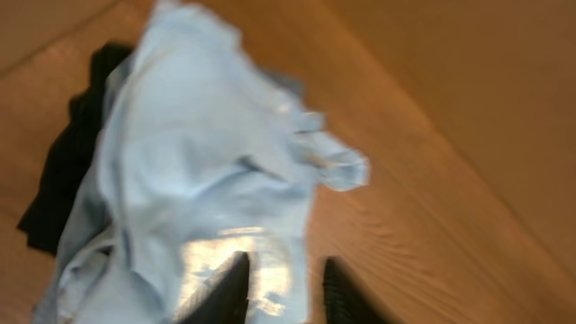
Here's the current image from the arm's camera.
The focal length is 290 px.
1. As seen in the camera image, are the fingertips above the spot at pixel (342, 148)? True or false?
False.
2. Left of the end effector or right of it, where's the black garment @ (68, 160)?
Left.
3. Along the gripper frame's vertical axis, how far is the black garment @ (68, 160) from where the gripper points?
Down by 6.7 centimetres.
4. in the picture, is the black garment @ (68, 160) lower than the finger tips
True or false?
False.
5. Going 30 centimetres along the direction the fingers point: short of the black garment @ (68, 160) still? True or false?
False.
